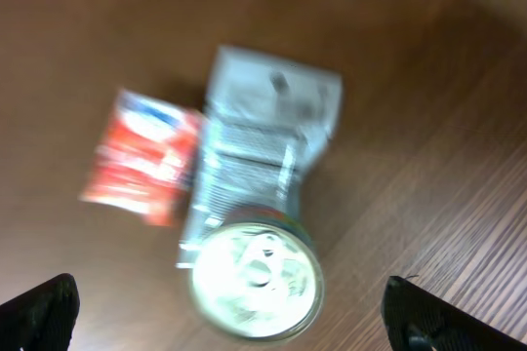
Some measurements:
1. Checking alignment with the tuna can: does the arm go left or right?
right
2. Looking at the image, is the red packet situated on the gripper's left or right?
left
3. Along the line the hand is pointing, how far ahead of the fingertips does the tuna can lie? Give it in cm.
6.7
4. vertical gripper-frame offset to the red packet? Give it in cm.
0.6 up
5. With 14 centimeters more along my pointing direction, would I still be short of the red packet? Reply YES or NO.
NO
